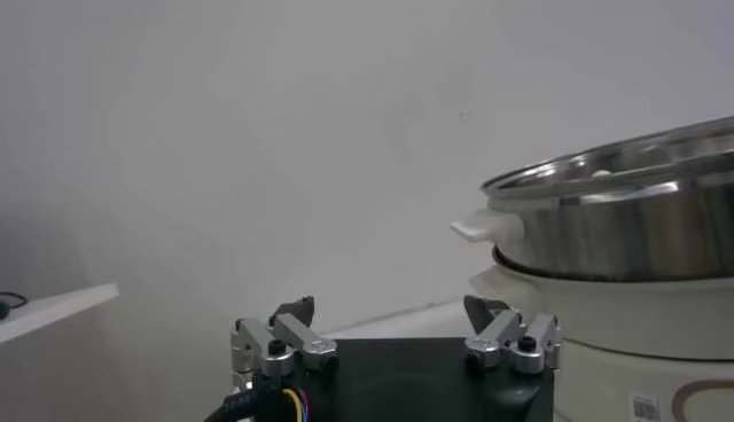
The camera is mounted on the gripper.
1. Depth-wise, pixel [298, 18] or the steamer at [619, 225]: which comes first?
The steamer at [619, 225]
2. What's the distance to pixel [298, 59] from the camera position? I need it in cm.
Roughly 64.2cm
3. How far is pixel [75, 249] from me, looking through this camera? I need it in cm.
Roughly 69.3cm
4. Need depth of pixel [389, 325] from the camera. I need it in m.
Roughly 0.671m
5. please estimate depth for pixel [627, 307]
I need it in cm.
Roughly 25.4cm
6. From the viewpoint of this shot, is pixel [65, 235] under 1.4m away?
Yes
